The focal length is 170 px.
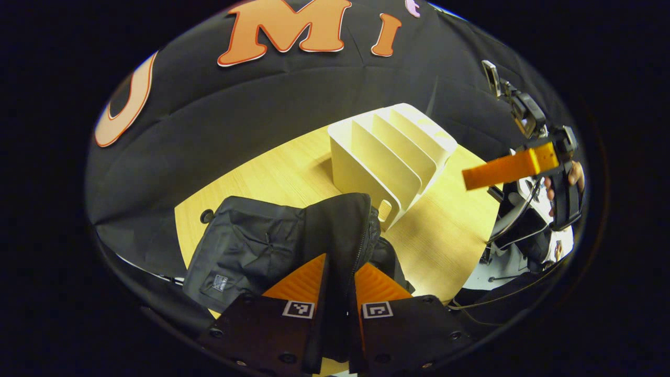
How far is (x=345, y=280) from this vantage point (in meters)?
0.110

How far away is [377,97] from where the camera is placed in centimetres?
59.9

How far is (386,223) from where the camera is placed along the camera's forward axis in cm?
38.3

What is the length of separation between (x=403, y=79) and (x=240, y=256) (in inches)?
35.51

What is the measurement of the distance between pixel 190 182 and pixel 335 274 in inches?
23.96

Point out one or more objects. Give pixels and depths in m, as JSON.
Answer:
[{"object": "wooden table", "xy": [272, 178], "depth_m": 0.513}, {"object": "cream bookshelf", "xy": [387, 156], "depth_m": 0.366}, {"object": "black schoolbag", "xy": [252, 252], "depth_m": 0.292}]

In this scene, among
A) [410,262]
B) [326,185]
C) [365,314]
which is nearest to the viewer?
[365,314]

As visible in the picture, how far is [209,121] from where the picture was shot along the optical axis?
1.096 feet

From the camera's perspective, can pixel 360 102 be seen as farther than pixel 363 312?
Yes

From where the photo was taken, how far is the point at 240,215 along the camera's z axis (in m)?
0.326

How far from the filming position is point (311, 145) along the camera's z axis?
0.609 metres

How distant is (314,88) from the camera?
0.470 metres

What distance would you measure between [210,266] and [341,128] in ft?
1.524

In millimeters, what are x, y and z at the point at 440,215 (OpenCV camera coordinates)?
(320, 75, 426)

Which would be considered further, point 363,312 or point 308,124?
point 308,124

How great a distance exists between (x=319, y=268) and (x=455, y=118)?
1.226 metres

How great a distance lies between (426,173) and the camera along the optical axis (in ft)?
1.347

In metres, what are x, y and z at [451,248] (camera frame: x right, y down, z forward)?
(0.334, 0.177, 0.364)
